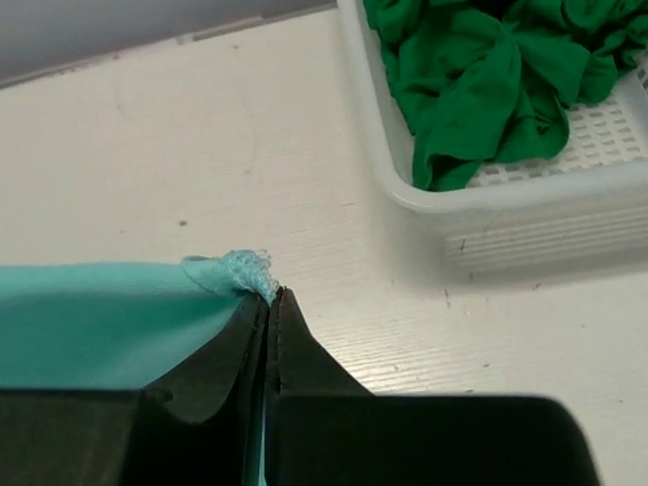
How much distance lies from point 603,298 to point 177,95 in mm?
417

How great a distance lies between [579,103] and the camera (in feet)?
1.466

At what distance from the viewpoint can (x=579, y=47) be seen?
0.410 m

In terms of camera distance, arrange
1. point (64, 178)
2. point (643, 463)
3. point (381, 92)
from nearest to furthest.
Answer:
point (643, 463), point (381, 92), point (64, 178)

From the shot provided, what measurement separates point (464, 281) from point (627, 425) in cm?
13.8

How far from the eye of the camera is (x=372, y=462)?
0.031 m

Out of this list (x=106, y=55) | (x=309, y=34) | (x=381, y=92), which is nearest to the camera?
(x=381, y=92)

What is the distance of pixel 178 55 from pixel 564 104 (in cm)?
37.4

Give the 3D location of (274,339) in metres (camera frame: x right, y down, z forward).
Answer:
(-0.010, 0.019, 0.104)

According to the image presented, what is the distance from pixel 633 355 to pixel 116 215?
1.383ft

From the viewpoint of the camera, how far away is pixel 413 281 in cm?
40.4

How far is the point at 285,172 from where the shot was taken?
0.461 meters

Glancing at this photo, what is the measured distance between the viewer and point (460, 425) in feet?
0.109

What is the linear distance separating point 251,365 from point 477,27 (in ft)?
1.320

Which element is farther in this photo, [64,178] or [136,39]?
[136,39]

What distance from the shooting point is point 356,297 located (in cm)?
40.3

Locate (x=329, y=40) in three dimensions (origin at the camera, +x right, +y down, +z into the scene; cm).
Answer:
(0.5, -20.3, 52.4)

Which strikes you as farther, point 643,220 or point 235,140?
point 235,140

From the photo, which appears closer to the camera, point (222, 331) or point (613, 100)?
point (222, 331)

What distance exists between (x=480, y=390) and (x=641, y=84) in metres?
0.283

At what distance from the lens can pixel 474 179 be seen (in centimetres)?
42.8

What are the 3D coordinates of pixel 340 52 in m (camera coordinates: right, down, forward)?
(0.015, -0.187, 0.515)

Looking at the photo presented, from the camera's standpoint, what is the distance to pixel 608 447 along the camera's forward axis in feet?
1.117
